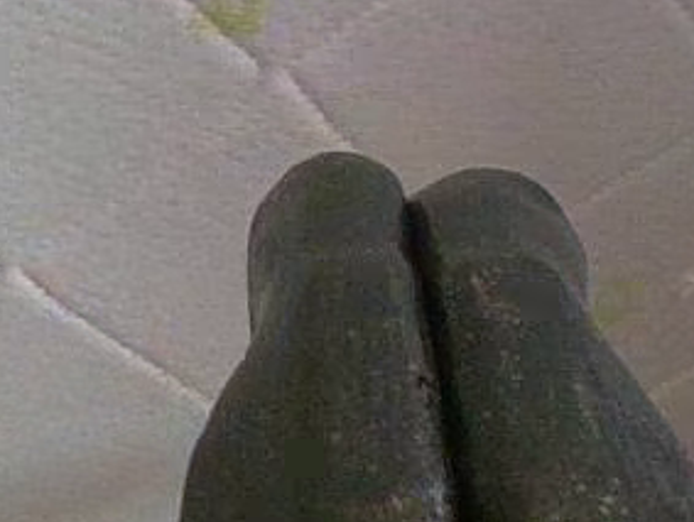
Could you estimate how far pixel (67, 234) is from the camera?
(A) 0.155 m
(B) 0.303 m
(C) 0.594 m
(D) 0.079 m
B

Of pixel (20, 383) and pixel (347, 165), which sits deeper in the scene?
(A) pixel (347, 165)
(B) pixel (20, 383)
B

What's the depth of pixel (378, 96) in this frame?
(A) 0.072 m
(B) 0.144 m
(C) 0.568 m
(D) 0.286 m
D

Is pixel (57, 87) less than 0.5 m out from the lens?
(A) No
(B) Yes
B

Is it more than 0.2 m from the camera to pixel (1, 410)?
(A) Yes
(B) No
A

What distance is pixel (386, 82) from the camera at?
(A) 0.283 m
(B) 0.145 m
A

